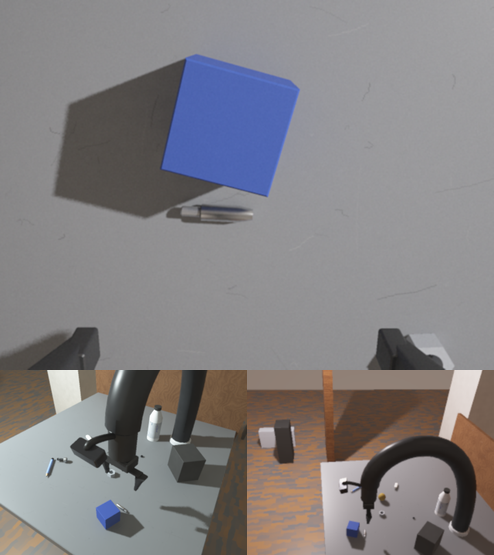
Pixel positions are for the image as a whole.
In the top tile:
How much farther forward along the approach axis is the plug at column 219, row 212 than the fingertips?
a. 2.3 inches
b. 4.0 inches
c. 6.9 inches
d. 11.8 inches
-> b.
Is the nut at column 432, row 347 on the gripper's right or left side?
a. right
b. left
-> a.
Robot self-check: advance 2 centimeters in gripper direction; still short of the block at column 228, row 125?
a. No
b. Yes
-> b.
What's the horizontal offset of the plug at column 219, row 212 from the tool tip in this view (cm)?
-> Left: 1.1 centimeters.
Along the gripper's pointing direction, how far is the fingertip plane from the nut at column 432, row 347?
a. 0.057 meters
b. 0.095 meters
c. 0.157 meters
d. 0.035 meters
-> b.
